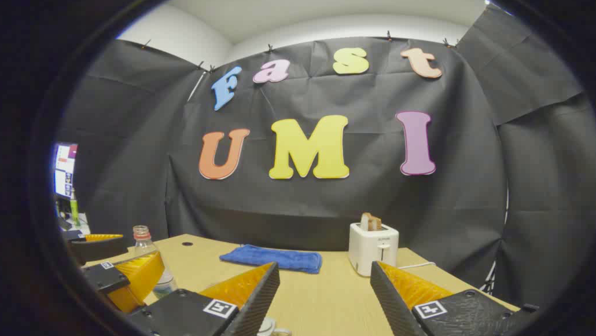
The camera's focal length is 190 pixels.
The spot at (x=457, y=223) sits 20 inches from the camera.
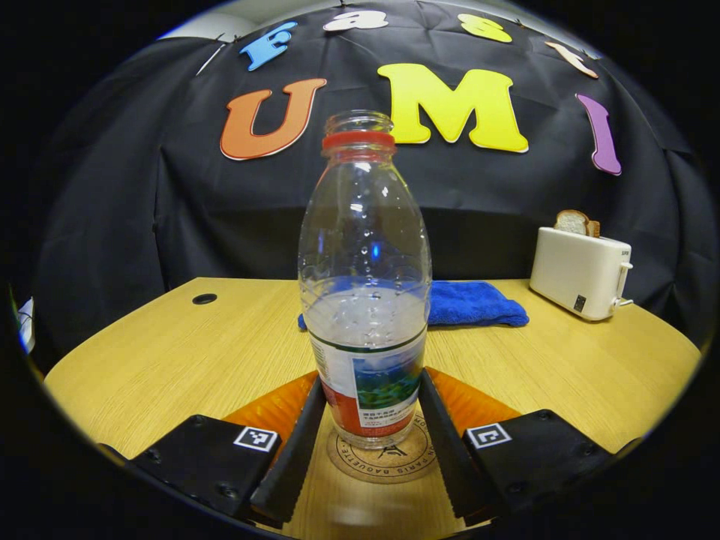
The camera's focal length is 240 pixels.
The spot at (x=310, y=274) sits 4 inches from the camera.
